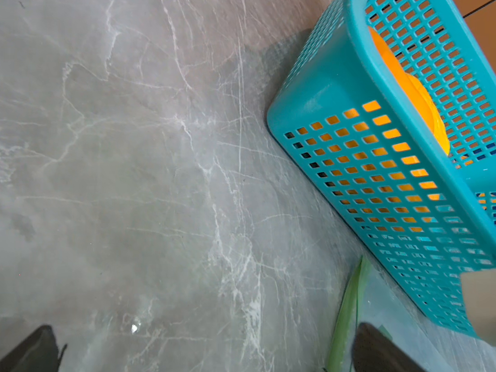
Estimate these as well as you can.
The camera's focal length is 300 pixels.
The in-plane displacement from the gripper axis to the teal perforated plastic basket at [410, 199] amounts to 0.14 m right and 0.02 m down.
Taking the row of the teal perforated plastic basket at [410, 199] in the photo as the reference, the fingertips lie below it.
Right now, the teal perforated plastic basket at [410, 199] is 0.18 m from the gripper tips.
